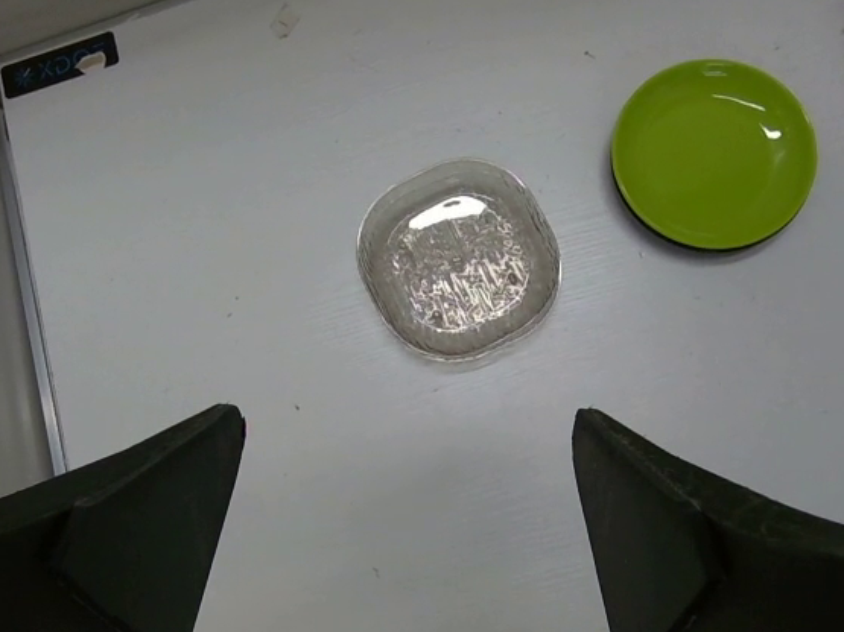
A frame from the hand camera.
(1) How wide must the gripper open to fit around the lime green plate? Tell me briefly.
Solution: I'd say 151 millimetres.
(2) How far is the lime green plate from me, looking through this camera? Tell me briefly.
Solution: Looks like 462 millimetres.
